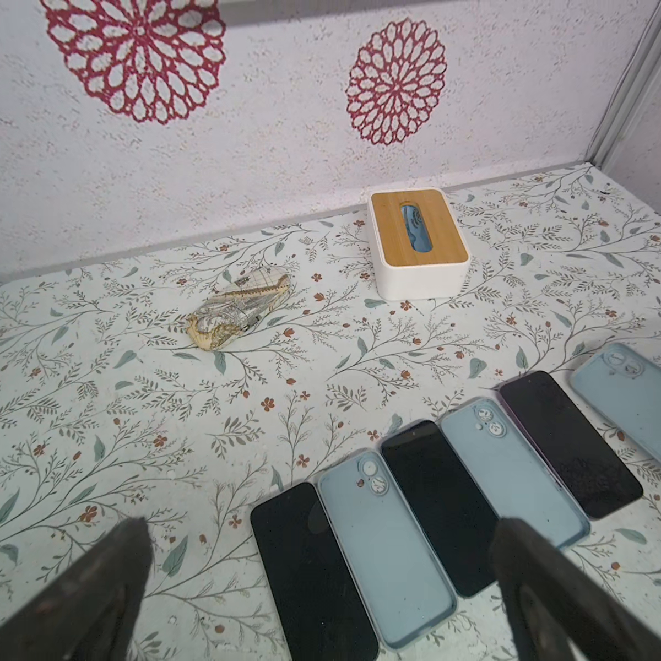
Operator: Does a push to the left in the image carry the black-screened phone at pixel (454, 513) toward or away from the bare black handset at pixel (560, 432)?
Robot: away from
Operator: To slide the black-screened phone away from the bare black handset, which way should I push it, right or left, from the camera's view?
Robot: left
